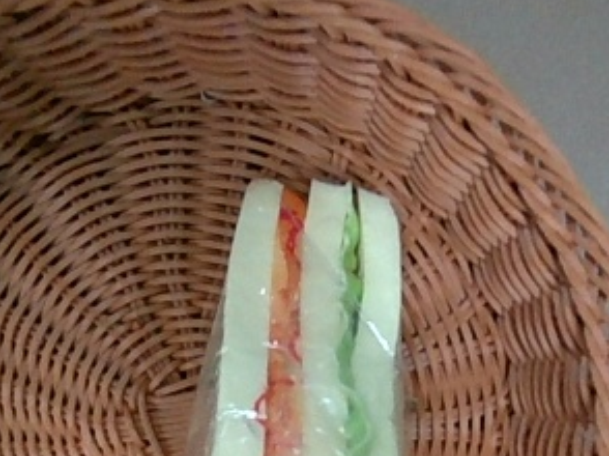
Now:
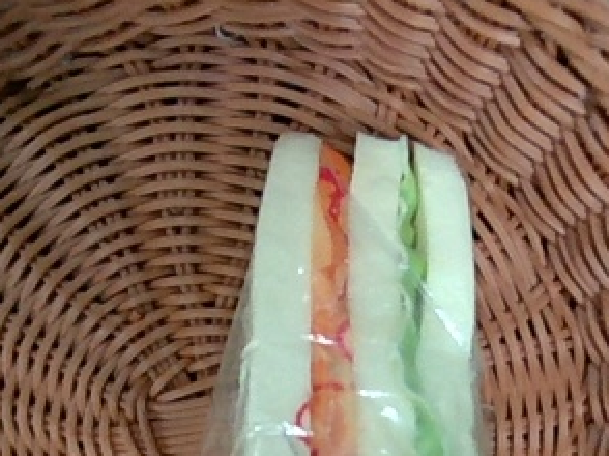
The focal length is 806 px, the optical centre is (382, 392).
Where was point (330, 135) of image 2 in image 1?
[292, 179]
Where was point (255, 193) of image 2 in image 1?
[231, 227]
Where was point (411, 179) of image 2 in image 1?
[354, 217]
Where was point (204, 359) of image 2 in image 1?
[192, 360]
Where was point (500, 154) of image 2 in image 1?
[430, 194]
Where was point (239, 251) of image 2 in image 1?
[219, 273]
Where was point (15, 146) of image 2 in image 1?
[39, 187]
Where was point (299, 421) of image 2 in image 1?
[257, 408]
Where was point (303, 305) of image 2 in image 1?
[263, 319]
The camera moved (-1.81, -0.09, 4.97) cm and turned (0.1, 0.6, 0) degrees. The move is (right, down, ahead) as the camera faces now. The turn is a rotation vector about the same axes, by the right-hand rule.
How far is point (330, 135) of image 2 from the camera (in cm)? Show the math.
Match in image 1: (292, 179)
Lens distortion: small
With the camera's turn undone = (292, 179) rotated by (-0.1, -0.6, 0) degrees = (283, 180)
Parallax in x = 283 − 330 = -47 px
Pixels from centre = 283 − 382 = -99 px
Depth = (focal length × move right − pixels from centre × move ahead) ÷ parallax = (806 × (-1.81) − (-99) × 4.97) ÷ (-47) = (-1458.86 − (-492.03)) ÷ (-47) = -966.83 ÷ (-47) = 20.6 cm
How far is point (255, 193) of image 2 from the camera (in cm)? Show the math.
Match in image 1: (231, 227)
Lens distortion: small
With the camera's turn undone = (231, 227) rotated by (-0.1, -0.6, 0) degrees = (222, 228)
Parallax in y = 228 − 193 = 35 px
Pixels from centre = 228 − 392 = -164 px
Depth = (focal length × move down − pixels from centre × move ahead) ÷ parallax = (806 × (-0.09) − (-164) × 4.97) ÷ 35 = (-72.54 − (-815.08)) ÷ 35 = 742.54 ÷ 35 = 21.2 cm
